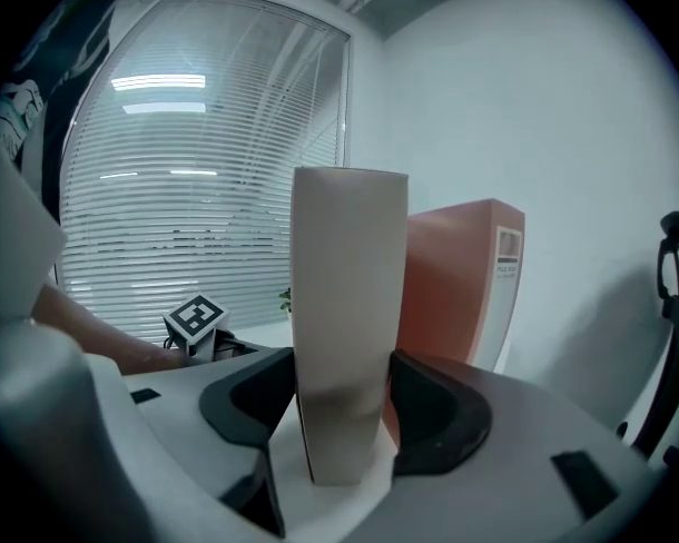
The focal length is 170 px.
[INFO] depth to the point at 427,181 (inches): 23.1
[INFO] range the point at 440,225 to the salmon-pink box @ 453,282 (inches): 2.0
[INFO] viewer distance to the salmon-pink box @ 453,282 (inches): 4.7
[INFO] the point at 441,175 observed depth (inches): 21.3
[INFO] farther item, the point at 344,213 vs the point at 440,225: point at 440,225
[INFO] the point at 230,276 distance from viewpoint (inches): 19.7
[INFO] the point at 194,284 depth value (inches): 17.1
